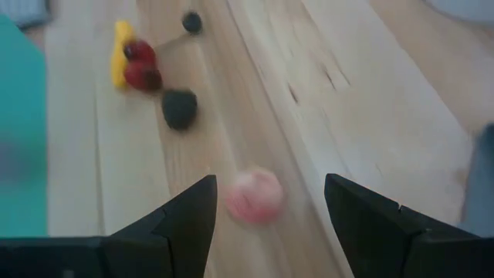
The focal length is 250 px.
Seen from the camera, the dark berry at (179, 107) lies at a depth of 15.6 cm.
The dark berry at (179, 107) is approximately 2.2 cm in width.
